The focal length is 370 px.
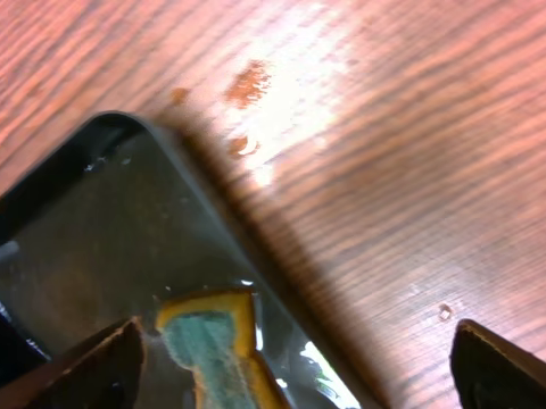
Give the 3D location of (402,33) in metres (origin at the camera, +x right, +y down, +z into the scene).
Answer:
(0.064, -0.085, 0.179)

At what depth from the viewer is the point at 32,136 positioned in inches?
8.91

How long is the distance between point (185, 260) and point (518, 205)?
190mm

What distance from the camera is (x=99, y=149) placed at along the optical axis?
0.203 meters

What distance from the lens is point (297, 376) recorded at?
23.2 cm

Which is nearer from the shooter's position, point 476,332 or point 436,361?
point 476,332

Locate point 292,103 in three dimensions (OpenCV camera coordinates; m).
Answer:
(0.011, -0.054, 0.196)

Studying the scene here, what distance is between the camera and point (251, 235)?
0.218 m

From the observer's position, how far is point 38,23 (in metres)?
0.209

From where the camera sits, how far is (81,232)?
0.762ft

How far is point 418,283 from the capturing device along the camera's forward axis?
0.209 meters

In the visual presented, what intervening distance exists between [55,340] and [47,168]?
0.435ft

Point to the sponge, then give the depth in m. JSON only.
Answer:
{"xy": [214, 340], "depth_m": 0.205}

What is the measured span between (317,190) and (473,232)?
0.293 ft

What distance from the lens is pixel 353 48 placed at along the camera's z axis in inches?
7.25

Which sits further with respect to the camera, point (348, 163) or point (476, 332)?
point (348, 163)

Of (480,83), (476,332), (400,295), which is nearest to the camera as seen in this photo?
(476,332)

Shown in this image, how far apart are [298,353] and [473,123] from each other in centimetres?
16.6
